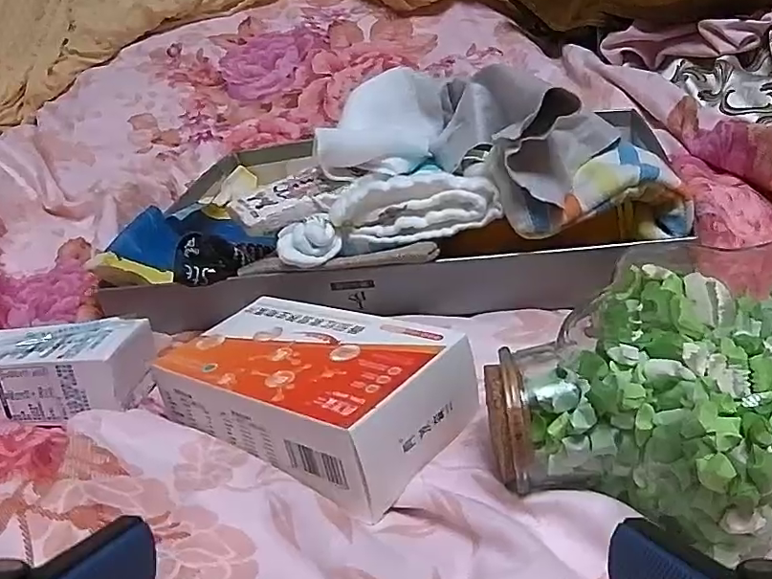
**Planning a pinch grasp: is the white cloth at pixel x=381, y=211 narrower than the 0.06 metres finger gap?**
Yes.

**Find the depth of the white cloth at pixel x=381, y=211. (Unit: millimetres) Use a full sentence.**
The white cloth at pixel x=381, y=211 has a depth from the camera of 359 millimetres.

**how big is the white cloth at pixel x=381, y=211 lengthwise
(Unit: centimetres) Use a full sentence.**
Physically, the white cloth at pixel x=381, y=211 is about 11.4 centimetres in length.

